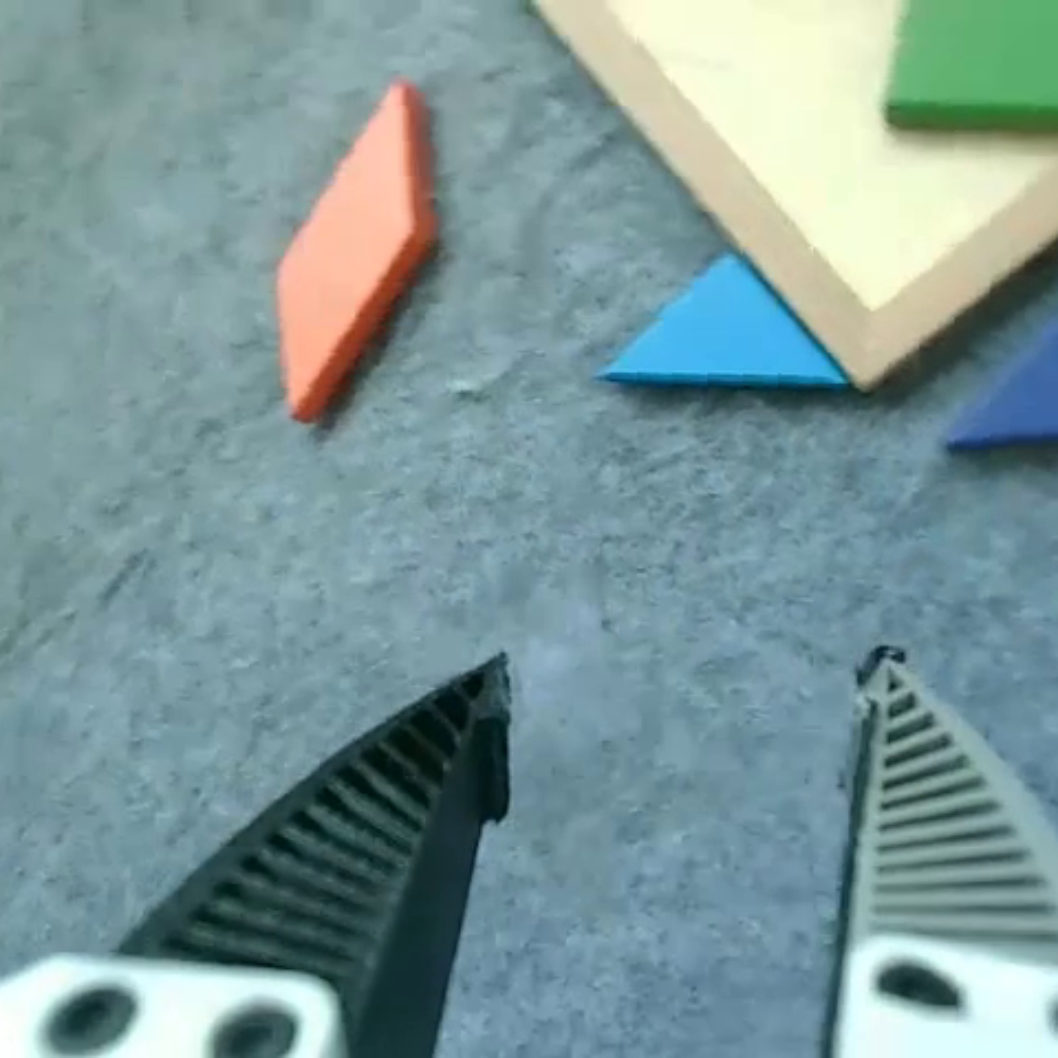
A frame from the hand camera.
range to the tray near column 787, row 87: 19.6 cm
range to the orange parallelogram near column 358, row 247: 22.1 cm
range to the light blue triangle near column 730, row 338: 19.2 cm
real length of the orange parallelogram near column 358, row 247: 6.2 cm
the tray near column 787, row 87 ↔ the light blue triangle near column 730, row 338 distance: 5.1 cm
